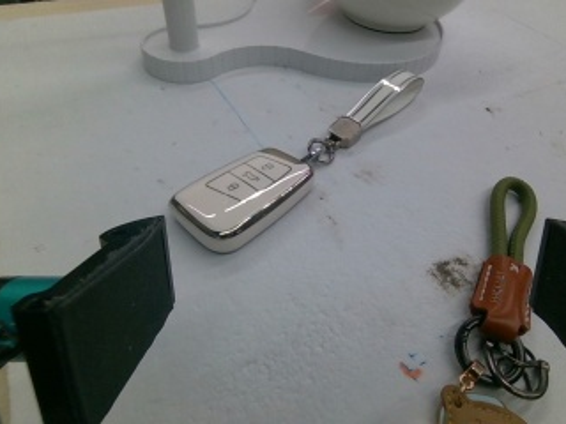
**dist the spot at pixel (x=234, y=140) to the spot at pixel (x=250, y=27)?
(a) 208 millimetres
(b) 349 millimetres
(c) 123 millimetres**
(c) 123 millimetres

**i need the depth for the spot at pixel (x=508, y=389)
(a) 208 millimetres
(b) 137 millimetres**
(b) 137 millimetres

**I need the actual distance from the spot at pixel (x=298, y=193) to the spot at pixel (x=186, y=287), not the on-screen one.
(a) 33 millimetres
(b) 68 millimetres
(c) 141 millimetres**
(b) 68 millimetres

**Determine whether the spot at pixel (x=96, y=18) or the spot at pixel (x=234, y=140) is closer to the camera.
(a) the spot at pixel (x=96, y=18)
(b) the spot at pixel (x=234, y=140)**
(b) the spot at pixel (x=234, y=140)

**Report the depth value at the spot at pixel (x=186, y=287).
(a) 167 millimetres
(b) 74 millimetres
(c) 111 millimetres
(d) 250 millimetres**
(a) 167 millimetres

